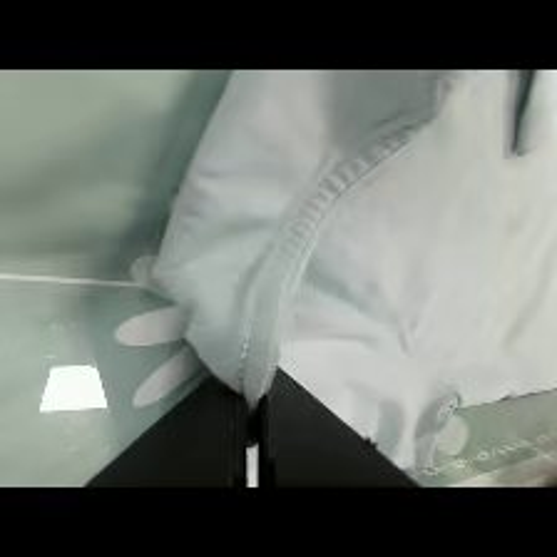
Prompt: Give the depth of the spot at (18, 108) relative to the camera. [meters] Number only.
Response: 0.140

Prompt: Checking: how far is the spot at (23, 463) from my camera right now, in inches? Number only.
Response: 7.2

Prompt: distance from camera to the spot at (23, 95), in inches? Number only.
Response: 5.5

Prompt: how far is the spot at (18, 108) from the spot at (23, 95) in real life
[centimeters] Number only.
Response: 0.3

